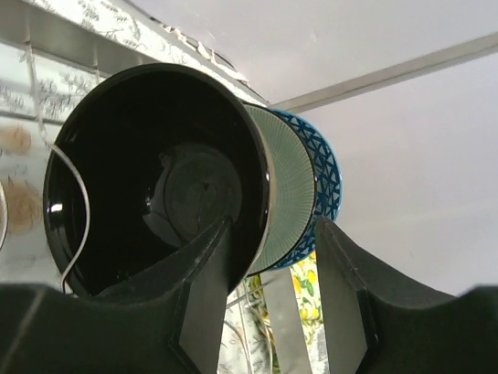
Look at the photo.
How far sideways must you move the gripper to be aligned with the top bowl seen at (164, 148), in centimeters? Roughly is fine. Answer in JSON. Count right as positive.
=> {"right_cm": -6}
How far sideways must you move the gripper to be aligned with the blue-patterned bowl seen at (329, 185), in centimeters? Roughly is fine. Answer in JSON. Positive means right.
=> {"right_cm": 4}
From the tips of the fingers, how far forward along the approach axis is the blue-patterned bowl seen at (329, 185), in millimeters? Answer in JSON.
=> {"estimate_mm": 78}
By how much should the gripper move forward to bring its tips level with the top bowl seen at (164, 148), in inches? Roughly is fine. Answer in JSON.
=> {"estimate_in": 2}
